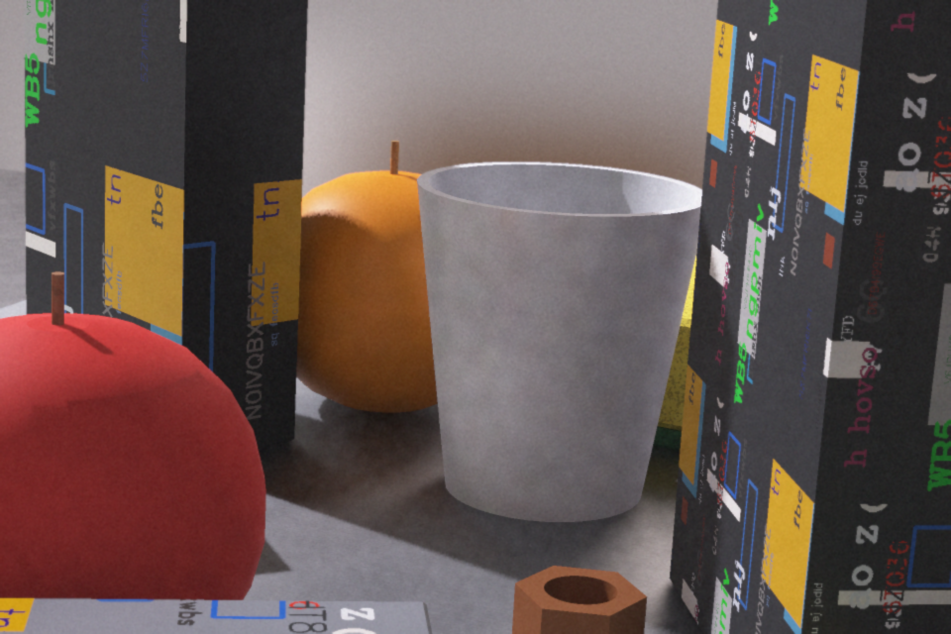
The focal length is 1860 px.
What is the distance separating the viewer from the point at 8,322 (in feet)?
1.211

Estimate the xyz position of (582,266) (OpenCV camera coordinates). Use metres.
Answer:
(0.027, -0.013, 0.467)

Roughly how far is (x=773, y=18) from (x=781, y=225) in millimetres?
44

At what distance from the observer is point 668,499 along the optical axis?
0.516 m

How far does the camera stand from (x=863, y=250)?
13.39 inches

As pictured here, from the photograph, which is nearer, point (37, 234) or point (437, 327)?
point (437, 327)

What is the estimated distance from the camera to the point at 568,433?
19.06 inches

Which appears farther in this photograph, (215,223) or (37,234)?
(37,234)

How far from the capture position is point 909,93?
334 millimetres

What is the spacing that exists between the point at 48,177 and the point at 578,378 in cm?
18.5

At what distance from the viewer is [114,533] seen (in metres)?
0.339

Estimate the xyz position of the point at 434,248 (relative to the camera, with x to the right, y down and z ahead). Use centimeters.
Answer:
(-1.1, -1.8, 48.7)

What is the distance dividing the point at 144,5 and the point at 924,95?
0.248 m

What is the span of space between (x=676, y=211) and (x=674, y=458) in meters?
0.104

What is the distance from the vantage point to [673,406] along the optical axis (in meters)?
0.556

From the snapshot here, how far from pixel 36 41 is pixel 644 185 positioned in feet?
0.615

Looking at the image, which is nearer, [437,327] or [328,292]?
[437,327]

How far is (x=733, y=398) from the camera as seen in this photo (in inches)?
15.97

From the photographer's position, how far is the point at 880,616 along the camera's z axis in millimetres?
360

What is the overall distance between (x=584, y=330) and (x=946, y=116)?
0.154m

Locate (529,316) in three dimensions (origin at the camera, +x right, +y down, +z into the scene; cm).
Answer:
(1.4, 0.0, 47.3)
